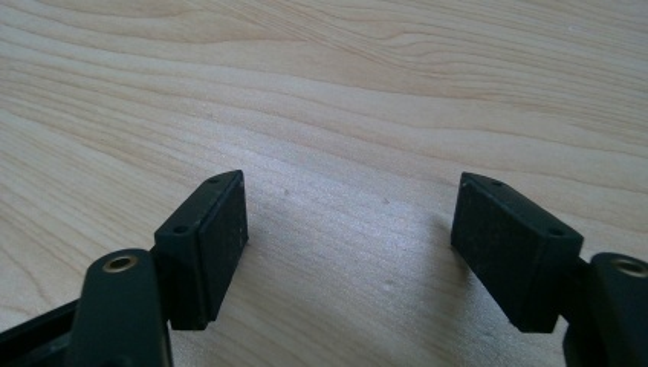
Input: How far does the camera sit from pixel (304, 302) (cm)?
Output: 9.7
Input: Which of pixel (196, 165) and pixel (621, 43) is at the greater distance from the camera?
Output: pixel (621, 43)
Input: Tell me the distance between the camera and pixel (477, 38). (in cm)
Output: 14.9
Input: Let me check the distance from pixel (113, 181) to pixel (196, 165). (in cm)
Output: 2.9
Input: Tell me if pixel (113, 181) is beyond 7 cm from the camera. Write 1 for yes and 0 for no.
Output: 1
Input: What's the distance to pixel (427, 139) from the camera position (cm)?
Output: 12.3
Input: How much distance separates the camera from pixel (49, 239) (cm)?
Output: 10.5
